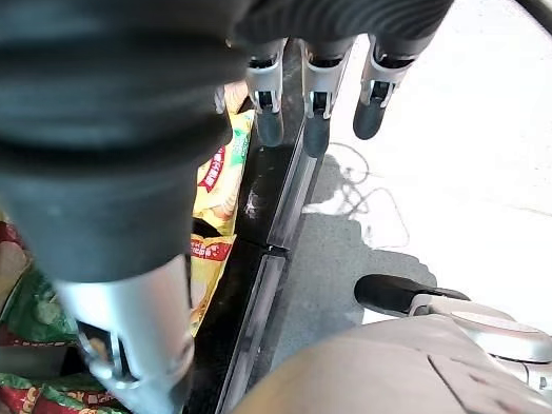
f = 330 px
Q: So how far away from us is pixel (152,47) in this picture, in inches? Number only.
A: 2.0
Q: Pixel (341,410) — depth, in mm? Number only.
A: 111
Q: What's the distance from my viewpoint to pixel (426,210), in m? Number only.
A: 0.751
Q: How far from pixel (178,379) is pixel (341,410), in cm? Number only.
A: 5.6
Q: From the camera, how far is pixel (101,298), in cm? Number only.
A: 7.6
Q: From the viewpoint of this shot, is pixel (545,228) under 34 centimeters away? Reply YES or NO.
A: NO
